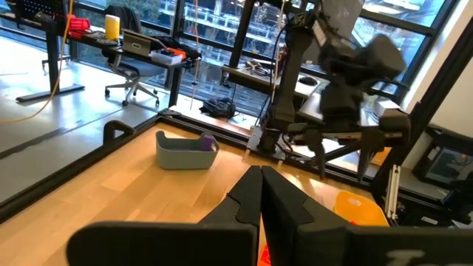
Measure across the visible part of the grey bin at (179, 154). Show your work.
Physical size ≈ 15.2 cm
Opposite edges: (157, 149), (219, 149)
Size in pixels = 219 - 157 = 62 px
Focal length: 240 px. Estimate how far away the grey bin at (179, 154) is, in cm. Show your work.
Distance = focal length · physical size / size in pixels = 240 · 15.2 / 62 = 58.8 cm
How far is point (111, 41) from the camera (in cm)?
205.9
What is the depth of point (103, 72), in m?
3.60
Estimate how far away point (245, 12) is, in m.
1.12
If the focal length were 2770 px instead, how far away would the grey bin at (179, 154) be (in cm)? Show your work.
Distance = focal length · physical size / size in pixels = 2770 · 15.2 / 62 = 679.1 cm
